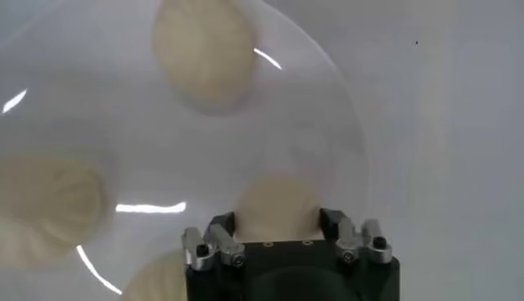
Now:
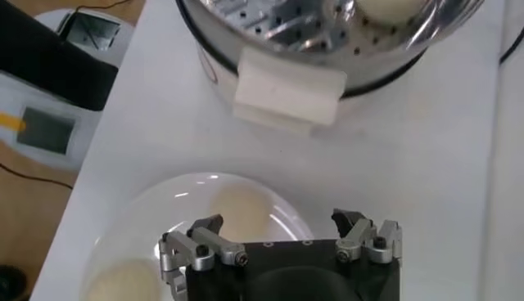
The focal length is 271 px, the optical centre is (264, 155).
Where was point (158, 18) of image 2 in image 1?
out of view
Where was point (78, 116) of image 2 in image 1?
out of view
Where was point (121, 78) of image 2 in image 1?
out of view
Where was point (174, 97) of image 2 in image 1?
out of view
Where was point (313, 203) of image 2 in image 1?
[321, 27]
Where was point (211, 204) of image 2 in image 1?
[163, 42]
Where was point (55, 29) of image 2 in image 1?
out of view
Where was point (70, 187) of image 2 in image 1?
out of view
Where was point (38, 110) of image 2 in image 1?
out of view
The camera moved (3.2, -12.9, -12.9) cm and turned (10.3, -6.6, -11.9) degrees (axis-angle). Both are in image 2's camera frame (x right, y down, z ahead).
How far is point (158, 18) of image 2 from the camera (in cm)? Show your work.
In image 1: out of view, so can't triangulate
Estimated depth ~ 42.1 cm
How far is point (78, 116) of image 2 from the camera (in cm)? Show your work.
In image 1: out of view, so can't triangulate
Estimated depth ~ 86.5 cm
